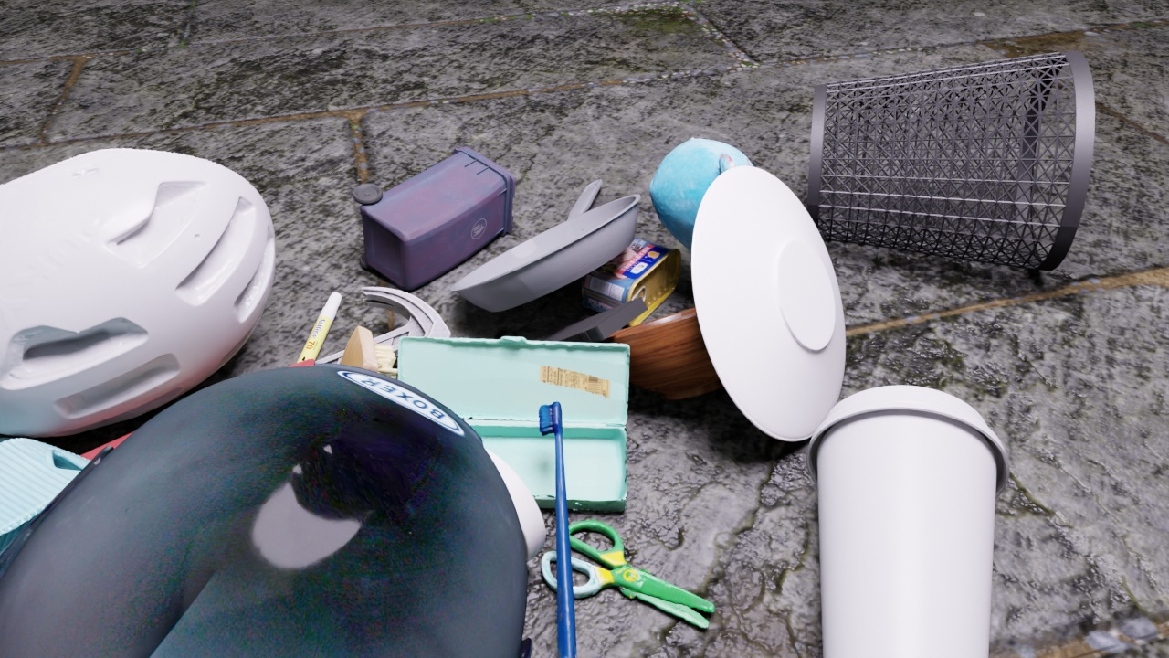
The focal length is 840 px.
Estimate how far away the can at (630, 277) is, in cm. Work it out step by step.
Opposite edges: (595, 311), (678, 250)
Actual span ≈ 10.3 cm
Apparent span = sqrt((678 - 595)^2 + (311 - 250)^2) = 103 px
Distance from the camera = focal length * actual span / apparent span = 840 * 10.3 / 103 = 84.0 cm
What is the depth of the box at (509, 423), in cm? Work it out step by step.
Opposite edges: (397, 377), (628, 377)
Actual span ≈ 18.2 cm
Apparent span = 628 - 397 = 231 px
Distance from the camera = focal length * actual span / apparent span = 840 * 18.2 / 231 = 66.2 cm
